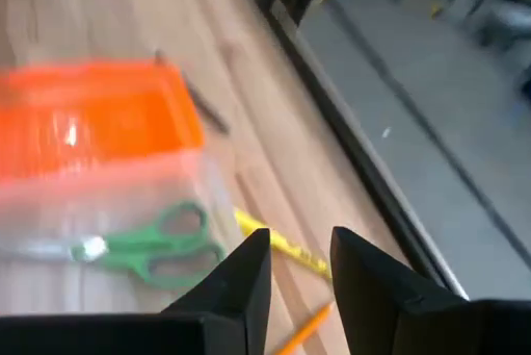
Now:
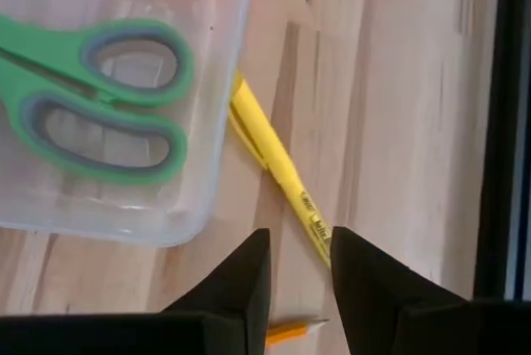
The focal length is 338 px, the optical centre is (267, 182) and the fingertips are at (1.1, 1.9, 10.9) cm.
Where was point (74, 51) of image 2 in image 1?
[153, 231]
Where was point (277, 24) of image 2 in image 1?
[230, 177]
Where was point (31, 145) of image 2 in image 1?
[155, 282]
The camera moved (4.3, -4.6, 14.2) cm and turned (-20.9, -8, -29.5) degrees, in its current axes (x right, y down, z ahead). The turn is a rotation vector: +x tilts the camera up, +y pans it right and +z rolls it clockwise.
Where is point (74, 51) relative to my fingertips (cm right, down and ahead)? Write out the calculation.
Match in image 1: (153, 231)
Lens distortion: small
Corrected for the turn = (153, 231) rotated by (20.9, 8, 29.5) degrees = (221, 60)
Disparity in x = 221 - 74 = 147 px
Pixels from centre = 221 - 267 = -46 px
Depth = (focal length * move right - pixels from centre * move ahead) / disparity = (338 * 4.3 - (-46) * 14.2) / 147 = (1453.4 - (-653.2)) / 147 = 2106.6 / 147 = 14.3 cm
Right of the camera = (x - centre x) * depth / focal length = (74 - 267) * 14.3 / 338 = -8.2 cm
Down from the camera = (y - centre y) * depth / focal length = (51 - 182) * 14.3 / 338 = -5.5 cm
From the fingertips = (right, down, depth) - fingertips = (-8.2, -5.5, 14.3) - (1.1, 1.9, 10.9) = (-9.3, -7.4, 3.4) cm
Between the fingers? no
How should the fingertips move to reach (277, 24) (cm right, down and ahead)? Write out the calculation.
Match in image 1: (230, 177)
Lens distortion: small
Corrected for the turn = (230, 177) rotated by (20.9, 8, 29.5) degrees = (316, 46)
Disparity in x = 316 - 277 = 39 px
Pixels from centre = 316 - 267 = 49 px
Depth = (focal length * move right - pixels from centre * move ahead) / disparity = (338 * 4.3 - 49 * 14.2) / 39 = (1453.4 - 695.8) / 39 = 757.6 / 39 = 19.4 cm
Right of the camera = (x - centre x) * depth / focal length = (277 - 267) * 19.4 / 338 = 0.6 cm
Down from the camera = (y - centre y) * depth / focal length = (24 - 182) * 19.4 / 338 = -9.1 cm
From the fingertips = (right, down, depth) - fingertips = (0.6, -9.1, 19.4) - (1.1, 1.9, 10.9) = (-0.5, -11.0, 8.5) cm
Between the fingers? no
